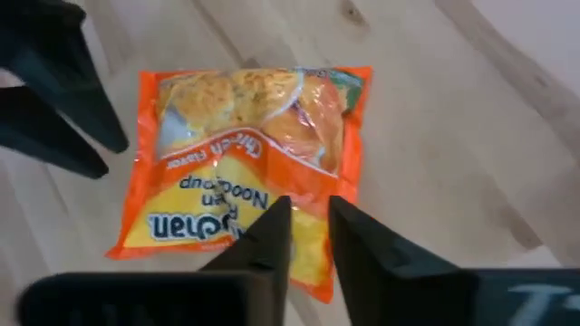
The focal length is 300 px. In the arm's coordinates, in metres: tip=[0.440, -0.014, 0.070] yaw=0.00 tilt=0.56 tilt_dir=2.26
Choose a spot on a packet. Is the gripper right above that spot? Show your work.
Packet: pixel (245, 172)
Spot straight below the gripper: (349, 201)
Offset right in the image ≈ -0.044 m
Offset up in the image ≈ 0.016 m
Image right, in the arm's axes = (cos(yaw), sin(yaw)) = (cos(0.00), sin(0.00)) = (1.000, 0.000)
Image up, in the arm's axes = (-sin(yaw), cos(yaw)) = (0.000, 1.000)
Move = offset right · image right + offset up · image up = -0.044 · (1.000, 0.000) + 0.016 · (0.000, 1.000) = (-0.044, 0.016) m
Target = tip + move = (0.440, -0.014) + (-0.044, 0.016) = (0.396, 0.002) m
Length of the move = √((-0.044)² + 0.016²) = 0.047 m
Lined up (within 0.02 m)? 0.047 ≥ 0.02, so no
